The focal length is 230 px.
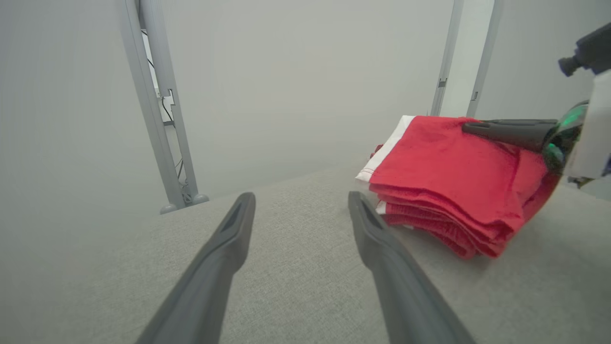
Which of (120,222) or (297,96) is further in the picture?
(297,96)

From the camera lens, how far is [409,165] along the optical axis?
25.2 cm

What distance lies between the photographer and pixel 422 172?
0.241 m

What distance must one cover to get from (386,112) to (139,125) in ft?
2.464

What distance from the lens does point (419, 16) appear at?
0.763m

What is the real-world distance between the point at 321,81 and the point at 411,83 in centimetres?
40.1

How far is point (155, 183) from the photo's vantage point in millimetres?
534

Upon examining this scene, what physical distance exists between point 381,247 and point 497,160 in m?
0.230

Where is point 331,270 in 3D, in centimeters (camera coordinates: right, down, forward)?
(2.3, 7.8, 20.8)

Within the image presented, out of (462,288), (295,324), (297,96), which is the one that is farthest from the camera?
(297,96)

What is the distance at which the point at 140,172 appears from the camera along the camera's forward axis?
0.509 meters

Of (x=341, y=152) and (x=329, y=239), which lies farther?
(x=341, y=152)

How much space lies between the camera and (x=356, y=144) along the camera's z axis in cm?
83.6

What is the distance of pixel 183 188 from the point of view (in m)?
0.587

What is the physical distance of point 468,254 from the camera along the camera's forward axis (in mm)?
213

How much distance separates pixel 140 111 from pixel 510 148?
60.2 cm

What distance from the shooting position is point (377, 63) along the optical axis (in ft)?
2.456

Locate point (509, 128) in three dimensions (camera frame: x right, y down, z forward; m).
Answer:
(0.204, -0.054, 0.230)

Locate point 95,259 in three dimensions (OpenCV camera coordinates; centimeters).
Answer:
(-21.4, 7.9, 23.1)

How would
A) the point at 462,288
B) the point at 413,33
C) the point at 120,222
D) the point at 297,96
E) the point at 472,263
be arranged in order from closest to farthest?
the point at 462,288 → the point at 472,263 → the point at 120,222 → the point at 297,96 → the point at 413,33

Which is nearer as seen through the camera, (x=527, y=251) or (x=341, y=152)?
(x=527, y=251)

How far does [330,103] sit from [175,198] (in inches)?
19.80

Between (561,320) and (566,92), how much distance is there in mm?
865
